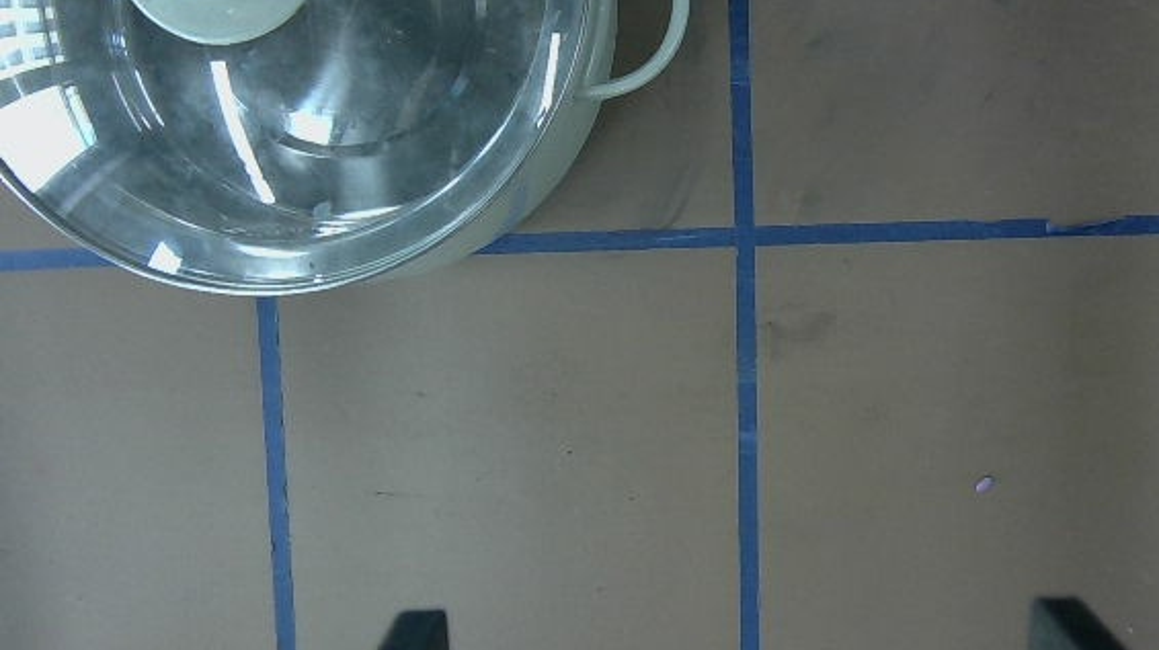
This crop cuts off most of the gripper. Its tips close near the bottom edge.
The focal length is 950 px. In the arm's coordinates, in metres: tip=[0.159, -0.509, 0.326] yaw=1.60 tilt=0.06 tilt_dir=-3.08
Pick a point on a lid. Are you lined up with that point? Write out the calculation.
Lid: pixel (271, 87)
Spot straight below the gripper: (689, 365)
Gap right in the picture ≈ -0.170 m
Gap up in the picture ≈ 0.131 m
Picture right, in the arm's axes = (cos(yaw), sin(yaw)) = (cos(1.60), sin(1.60)) = (-0.029, 1.000)
Picture up, in the arm's axes = (-sin(yaw), cos(yaw)) = (-1.000, -0.029)
Move = gap right · picture right + gap up · picture up = -0.170 · (-0.029, 1.000) + 0.131 · (-1.000, -0.029) = (-0.126, -0.174) m
New position = tip + move = (0.159, -0.509) + (-0.126, -0.174) = (0.033, -0.683) m
Length of the move = √((-0.126)² + (-0.174)²) = 0.215 m
Lined up (within 0.02 m)? 0.215 ≥ 0.02, so no
